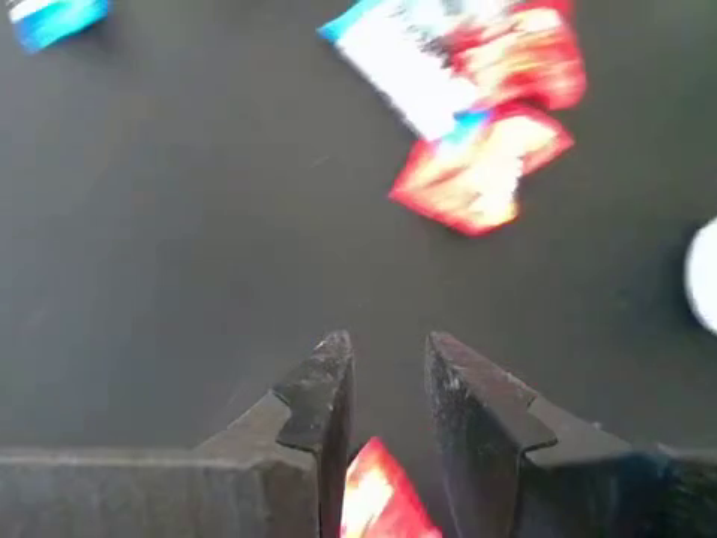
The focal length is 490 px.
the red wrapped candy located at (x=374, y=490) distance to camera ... 26 cm
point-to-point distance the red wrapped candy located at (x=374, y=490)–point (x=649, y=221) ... 25 cm
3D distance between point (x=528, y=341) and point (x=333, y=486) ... 25 cm
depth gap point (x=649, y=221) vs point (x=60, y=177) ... 11 cm
